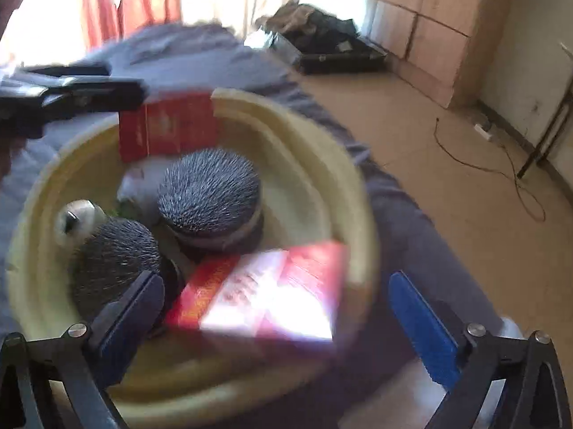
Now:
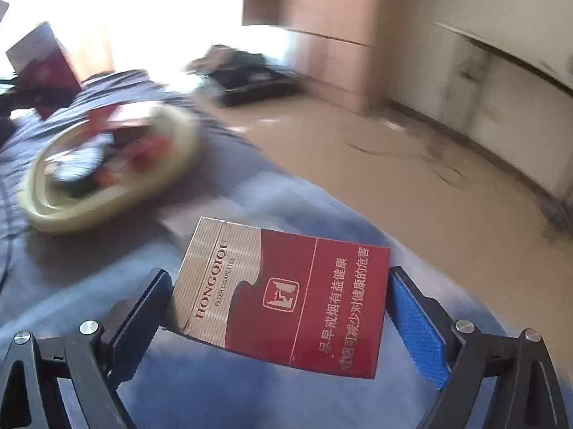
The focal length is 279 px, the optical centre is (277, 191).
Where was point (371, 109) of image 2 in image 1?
[460, 106]
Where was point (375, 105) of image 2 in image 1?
[464, 102]
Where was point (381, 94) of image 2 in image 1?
[472, 92]
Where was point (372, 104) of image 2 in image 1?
[461, 101]
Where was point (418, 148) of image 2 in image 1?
[502, 163]
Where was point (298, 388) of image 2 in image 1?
out of view
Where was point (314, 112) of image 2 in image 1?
[400, 97]
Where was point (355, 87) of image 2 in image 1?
[447, 78]
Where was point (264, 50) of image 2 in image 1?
[345, 16]
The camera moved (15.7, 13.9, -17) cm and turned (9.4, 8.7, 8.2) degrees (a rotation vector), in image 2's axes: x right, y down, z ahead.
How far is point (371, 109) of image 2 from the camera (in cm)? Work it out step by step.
Same point in image 1: (460, 106)
Lens distortion: too large to triangulate
Depth ≈ 175.7 cm
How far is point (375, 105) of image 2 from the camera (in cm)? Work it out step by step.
Same point in image 1: (464, 102)
Lens distortion: too large to triangulate
Depth ≈ 175.9 cm
